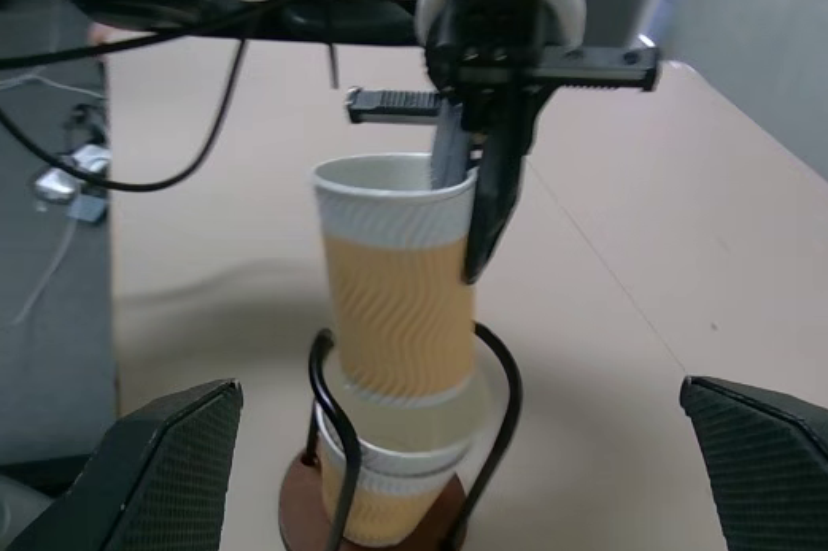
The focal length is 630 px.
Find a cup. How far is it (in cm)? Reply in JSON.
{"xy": [396, 231], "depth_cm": 20.5}
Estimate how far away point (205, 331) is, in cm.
40.4
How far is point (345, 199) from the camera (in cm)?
20.4
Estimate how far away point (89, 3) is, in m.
0.288
